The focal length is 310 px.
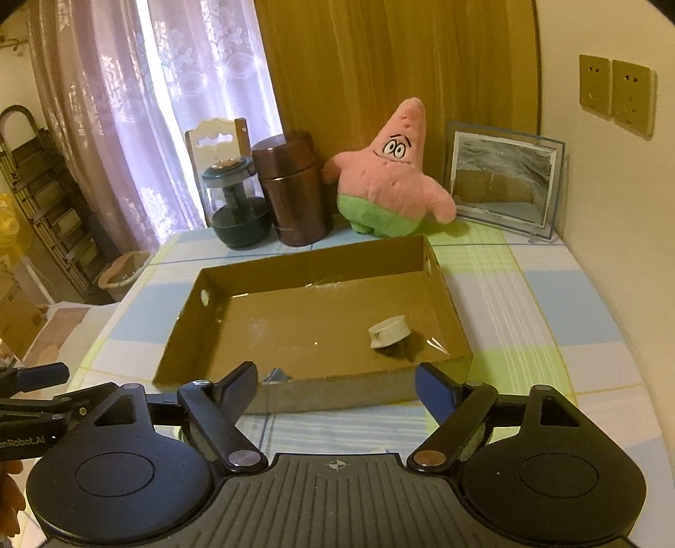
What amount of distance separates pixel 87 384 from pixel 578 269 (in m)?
0.808

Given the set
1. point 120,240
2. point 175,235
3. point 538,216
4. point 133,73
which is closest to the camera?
point 538,216

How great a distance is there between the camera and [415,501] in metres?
0.045

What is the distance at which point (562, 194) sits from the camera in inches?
17.06

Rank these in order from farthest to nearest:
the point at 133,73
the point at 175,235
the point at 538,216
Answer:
the point at 133,73
the point at 175,235
the point at 538,216

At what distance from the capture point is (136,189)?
4.946 ft

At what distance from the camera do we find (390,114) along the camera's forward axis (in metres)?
0.494

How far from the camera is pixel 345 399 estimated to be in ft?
0.981

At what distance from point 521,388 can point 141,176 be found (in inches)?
74.34

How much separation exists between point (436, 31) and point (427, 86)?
10.8cm

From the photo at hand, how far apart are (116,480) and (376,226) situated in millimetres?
502

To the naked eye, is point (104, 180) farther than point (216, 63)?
Yes

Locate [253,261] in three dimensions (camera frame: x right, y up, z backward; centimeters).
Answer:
(-11.9, 4.3, -44.4)

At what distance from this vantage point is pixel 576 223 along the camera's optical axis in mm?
405

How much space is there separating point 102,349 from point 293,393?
39.6 centimetres

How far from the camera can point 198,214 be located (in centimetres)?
157.1

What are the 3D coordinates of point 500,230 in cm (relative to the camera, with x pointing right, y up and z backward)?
(29.1, 10.9, -50.2)

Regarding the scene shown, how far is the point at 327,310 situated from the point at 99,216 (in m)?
2.092

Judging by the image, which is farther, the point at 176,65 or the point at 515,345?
the point at 176,65

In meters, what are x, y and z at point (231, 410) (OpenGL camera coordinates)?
(-0.035, -0.040, -0.098)

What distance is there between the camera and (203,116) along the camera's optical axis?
1.252 m

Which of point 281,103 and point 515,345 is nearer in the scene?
point 515,345

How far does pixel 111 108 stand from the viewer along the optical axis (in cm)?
116.6
